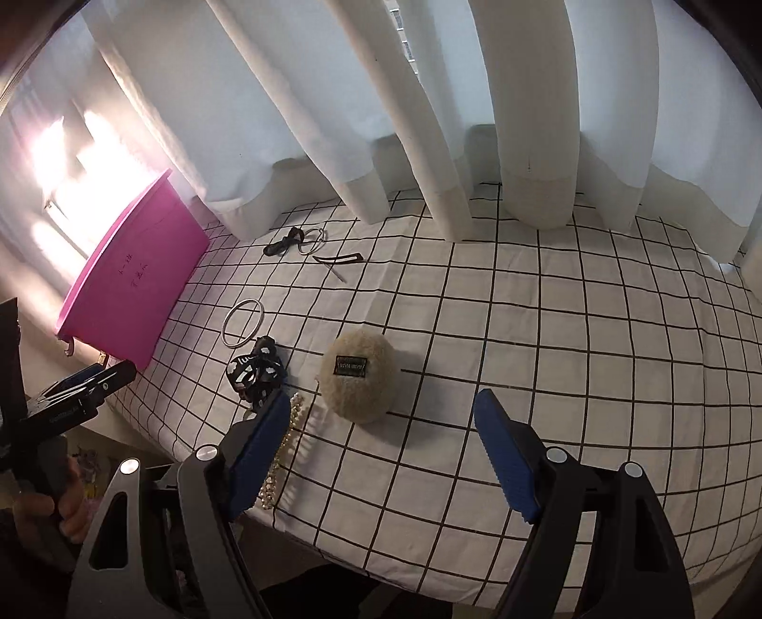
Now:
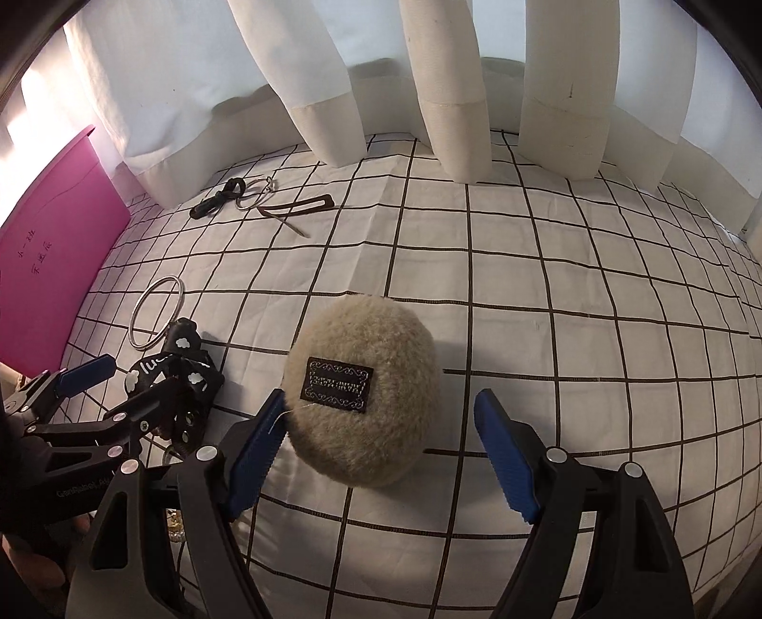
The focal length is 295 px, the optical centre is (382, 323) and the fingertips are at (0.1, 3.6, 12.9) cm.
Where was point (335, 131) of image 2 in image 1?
[364, 199]
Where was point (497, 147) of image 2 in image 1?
[488, 203]
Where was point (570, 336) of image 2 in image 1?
[496, 358]
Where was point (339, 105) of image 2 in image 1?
[366, 181]
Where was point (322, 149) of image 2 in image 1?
[357, 211]
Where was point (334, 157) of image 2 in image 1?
[366, 217]
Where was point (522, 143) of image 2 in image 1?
[505, 201]
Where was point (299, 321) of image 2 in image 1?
[335, 339]
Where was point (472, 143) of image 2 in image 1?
[452, 217]
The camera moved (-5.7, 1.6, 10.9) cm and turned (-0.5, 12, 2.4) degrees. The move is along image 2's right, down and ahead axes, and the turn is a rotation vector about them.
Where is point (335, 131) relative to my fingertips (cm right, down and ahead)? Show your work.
In image 1: (364, 199)
Lens distortion: too large to triangulate
Depth by eye ≈ 21.2 cm
Right of the camera ≈ -4.1 cm
Down from the camera ≈ -16.5 cm
Offset = (right, down, depth) - fingertips = (-4.1, -16.5, 21.2) - (0.1, 3.6, 12.9) = (-4.2, -20.1, 8.3) cm
Is that point where the fingertips would close? no
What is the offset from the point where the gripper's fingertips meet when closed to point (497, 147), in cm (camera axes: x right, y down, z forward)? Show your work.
In image 1: (488, 203)
Lens distortion: too large to triangulate
Depth by eye ≈ 23.0 cm
Right of the camera ≈ 11.0 cm
Down from the camera ≈ -16.9 cm
Offset = (right, down, depth) - fingertips = (11.0, -16.9, 23.0) - (0.1, 3.6, 12.9) = (10.9, -20.5, 10.1) cm
Is that point where the fingertips would close? no
